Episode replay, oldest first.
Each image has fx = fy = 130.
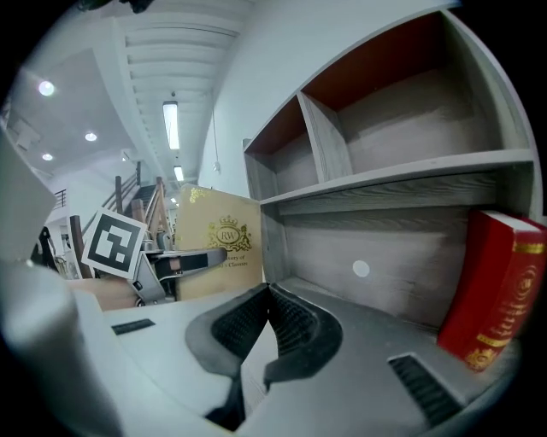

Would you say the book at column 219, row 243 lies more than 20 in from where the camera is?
No.

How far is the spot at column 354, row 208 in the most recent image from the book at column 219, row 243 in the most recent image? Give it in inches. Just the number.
12

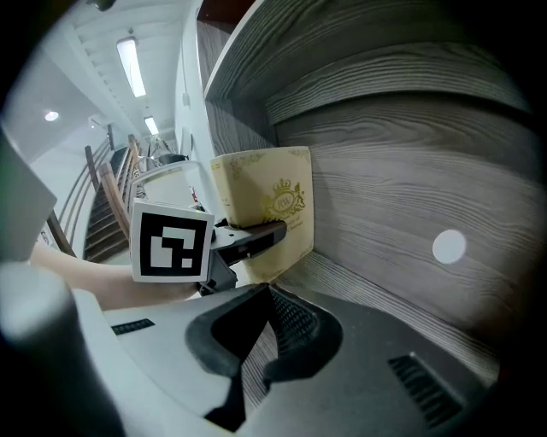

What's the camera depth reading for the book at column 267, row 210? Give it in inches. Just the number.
7

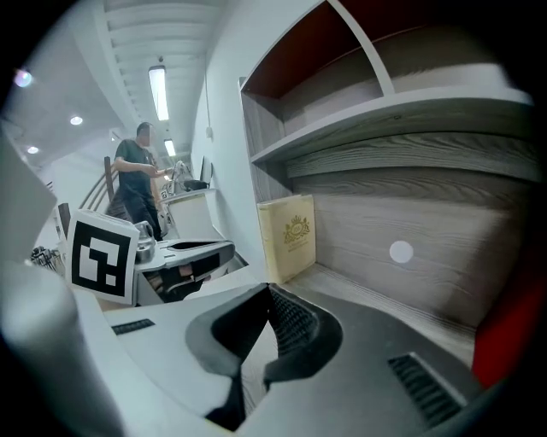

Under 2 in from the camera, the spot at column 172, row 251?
No.

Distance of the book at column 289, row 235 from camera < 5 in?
No.

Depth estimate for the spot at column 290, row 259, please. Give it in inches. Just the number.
13

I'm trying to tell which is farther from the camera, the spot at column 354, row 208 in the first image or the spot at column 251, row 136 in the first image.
spot at column 251, row 136 in the first image

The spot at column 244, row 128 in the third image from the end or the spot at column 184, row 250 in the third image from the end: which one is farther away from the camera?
spot at column 244, row 128 in the third image from the end

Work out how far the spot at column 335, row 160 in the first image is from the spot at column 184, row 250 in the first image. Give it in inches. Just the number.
12

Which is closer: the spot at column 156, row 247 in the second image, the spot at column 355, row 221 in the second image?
spot at column 156, row 247 in the second image

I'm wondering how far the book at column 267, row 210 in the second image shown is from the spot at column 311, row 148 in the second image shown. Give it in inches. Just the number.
5

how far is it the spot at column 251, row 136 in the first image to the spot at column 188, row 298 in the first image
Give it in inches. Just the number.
30

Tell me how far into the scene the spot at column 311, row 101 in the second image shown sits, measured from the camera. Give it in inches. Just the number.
6

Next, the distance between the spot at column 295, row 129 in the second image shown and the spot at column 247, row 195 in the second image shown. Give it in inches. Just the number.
6

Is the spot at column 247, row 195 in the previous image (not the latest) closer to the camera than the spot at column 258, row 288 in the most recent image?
No.

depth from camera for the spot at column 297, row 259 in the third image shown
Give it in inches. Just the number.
14

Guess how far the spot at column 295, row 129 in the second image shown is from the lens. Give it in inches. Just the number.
8

